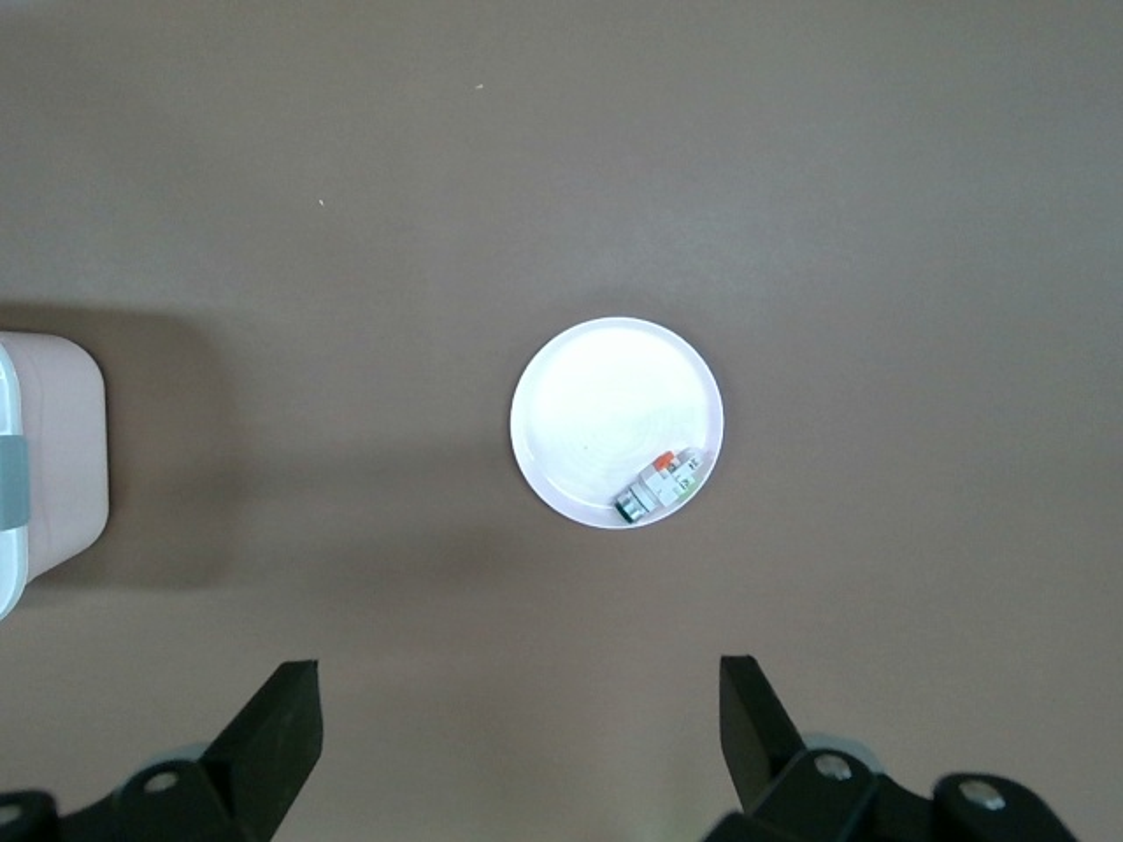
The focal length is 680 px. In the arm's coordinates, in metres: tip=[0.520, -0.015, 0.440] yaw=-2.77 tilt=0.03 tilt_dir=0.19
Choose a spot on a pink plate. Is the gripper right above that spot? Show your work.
Pink plate: pixel (618, 421)
Going straight down, the gripper lands at: (563, 436)
Error right in the image ≈ 0.049 m
Error up in the image ≈ 0.012 m
Image right, in the arm's axes = (cos(yaw), sin(yaw)) = (cos(-2.77), sin(-2.77)) = (-0.932, -0.363)
Image up, in the arm's axes = (-sin(yaw), cos(yaw)) = (0.363, -0.932)
Move = error right * image right + error up * image up = 0.049 * (-0.932, -0.363) + 0.012 * (0.363, -0.932) = (-0.041, -0.029) m
Target = tip + move = (0.520, -0.015) + (-0.041, -0.029) = (0.479, -0.044) m
Length of the move = sqrt((-0.041)^2 + (-0.029)^2) = 0.050 m
Lined up (within 0.02 m)? 0.050 >= 0.02, so no
